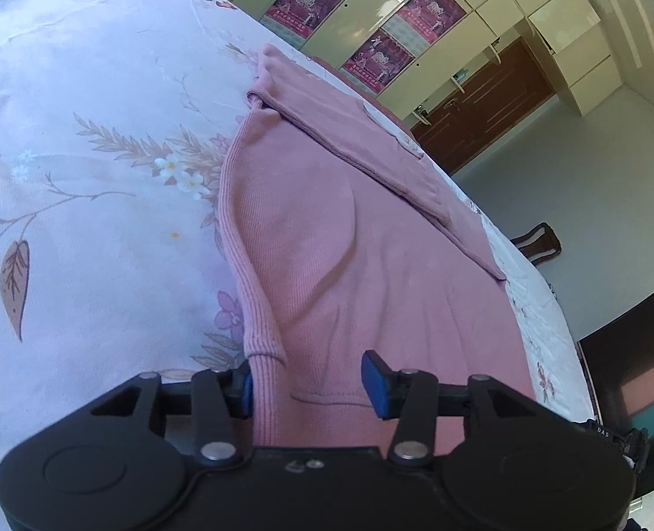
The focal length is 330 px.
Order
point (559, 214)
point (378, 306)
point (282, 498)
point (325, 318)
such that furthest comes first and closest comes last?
point (559, 214), point (378, 306), point (325, 318), point (282, 498)

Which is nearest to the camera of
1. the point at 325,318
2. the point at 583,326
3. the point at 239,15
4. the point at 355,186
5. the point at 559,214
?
the point at 325,318

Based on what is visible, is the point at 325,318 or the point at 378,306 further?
the point at 378,306

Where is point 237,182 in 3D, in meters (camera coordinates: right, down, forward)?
(-0.058, -0.055, 0.204)

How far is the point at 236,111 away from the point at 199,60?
90 millimetres

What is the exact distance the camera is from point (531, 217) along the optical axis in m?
2.734

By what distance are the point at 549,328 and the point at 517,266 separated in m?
0.176

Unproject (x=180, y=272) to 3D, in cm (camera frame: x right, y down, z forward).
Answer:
(-7.2, 0.3, 14.8)

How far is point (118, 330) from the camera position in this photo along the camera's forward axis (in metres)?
0.113

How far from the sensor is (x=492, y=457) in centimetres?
5.3

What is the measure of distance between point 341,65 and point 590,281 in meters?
2.689

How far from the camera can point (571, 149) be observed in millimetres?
2500

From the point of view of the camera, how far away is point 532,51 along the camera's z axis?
7.619ft

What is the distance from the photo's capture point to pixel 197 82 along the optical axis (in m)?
0.250

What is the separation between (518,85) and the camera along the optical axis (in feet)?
8.819

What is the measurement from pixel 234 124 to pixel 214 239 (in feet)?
0.430

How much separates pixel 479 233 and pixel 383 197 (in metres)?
0.301

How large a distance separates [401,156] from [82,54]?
0.442 metres

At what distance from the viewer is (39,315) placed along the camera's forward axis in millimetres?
91

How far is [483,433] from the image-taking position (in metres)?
0.061

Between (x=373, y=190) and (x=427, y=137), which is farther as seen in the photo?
(x=427, y=137)

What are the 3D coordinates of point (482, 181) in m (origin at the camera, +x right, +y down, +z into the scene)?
(1.803, -0.991, 3.397)

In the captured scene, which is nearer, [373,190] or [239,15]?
[373,190]
